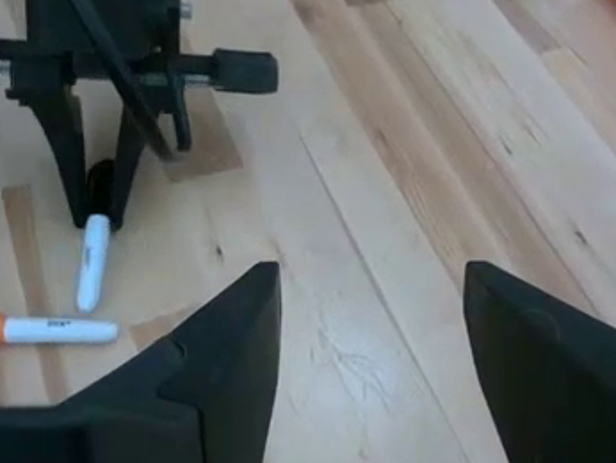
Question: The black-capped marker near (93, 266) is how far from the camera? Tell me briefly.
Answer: The depth is 0.295 m.

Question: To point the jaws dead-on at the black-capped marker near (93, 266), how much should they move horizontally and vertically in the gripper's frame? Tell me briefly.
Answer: It's 0.125 m to the left and 0.089 m down.

